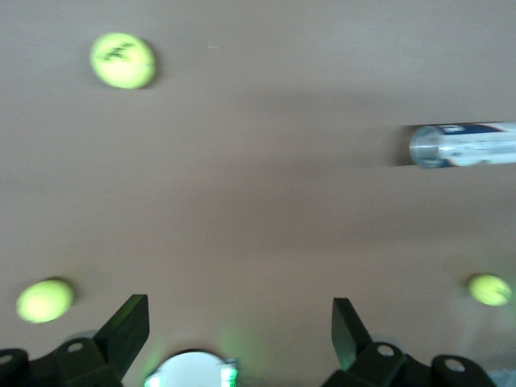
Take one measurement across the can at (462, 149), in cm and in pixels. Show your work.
Real size ≈ 7.0 cm
Edges: (461, 124), (464, 165)
Size in the image = sqrt((464 - 461)^2 + (165 - 124)^2) = 41 px
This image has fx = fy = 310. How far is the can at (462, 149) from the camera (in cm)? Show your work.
Distance from the camera = focal length * real size / size in the image = 310 * 7.0 / 41 = 52.9 cm
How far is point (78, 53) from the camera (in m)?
0.429
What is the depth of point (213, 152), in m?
0.516
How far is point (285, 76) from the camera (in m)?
0.491
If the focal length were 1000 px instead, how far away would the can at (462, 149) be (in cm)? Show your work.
Distance from the camera = focal length * real size / size in the image = 1000 * 7.0 / 41 = 170.7 cm
